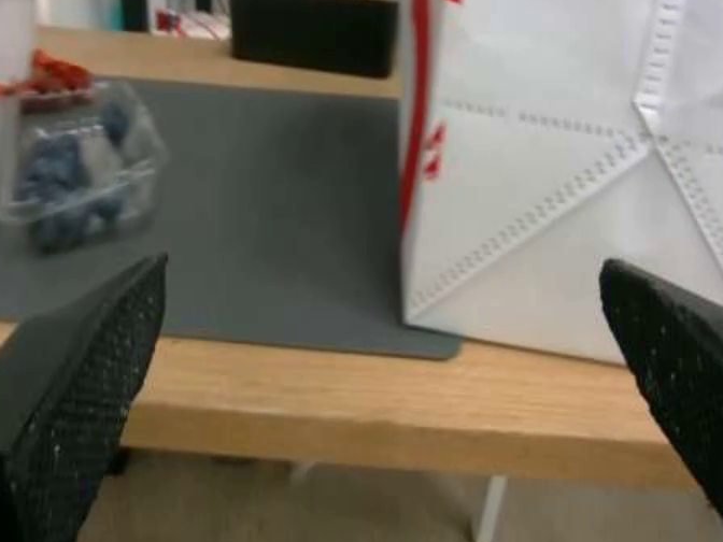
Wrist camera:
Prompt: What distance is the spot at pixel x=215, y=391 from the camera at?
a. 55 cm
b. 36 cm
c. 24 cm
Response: c

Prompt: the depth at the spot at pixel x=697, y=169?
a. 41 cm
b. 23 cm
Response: b

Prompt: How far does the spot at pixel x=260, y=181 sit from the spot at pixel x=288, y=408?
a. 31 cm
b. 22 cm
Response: b

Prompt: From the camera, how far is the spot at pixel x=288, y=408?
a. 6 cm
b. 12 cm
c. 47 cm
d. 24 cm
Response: d

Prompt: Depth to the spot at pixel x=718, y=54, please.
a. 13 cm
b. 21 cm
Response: b

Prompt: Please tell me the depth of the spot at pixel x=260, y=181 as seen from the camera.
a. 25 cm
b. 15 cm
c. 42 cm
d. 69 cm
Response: c

